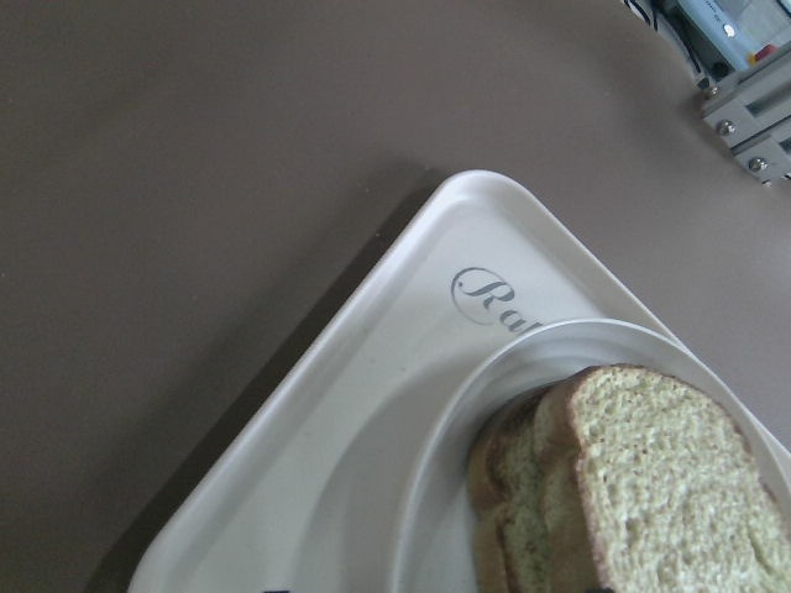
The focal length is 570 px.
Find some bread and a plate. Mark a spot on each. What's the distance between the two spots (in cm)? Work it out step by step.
Bread: pixel (643, 482), depth ≈ 17.9 cm
Plate: pixel (494, 372), depth ≈ 21.7 cm
Offset in the image plane ≈ 4.9 cm
Depth offset = 21.7 - 17.9 = 3.8 cm
Distance = √(offset in the image plane² + depth offset²) = √(4.9² + 3.8²) = 6.2 cm
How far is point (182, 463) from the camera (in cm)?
16.9
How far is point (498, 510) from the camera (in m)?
0.187
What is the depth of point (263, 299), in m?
0.196
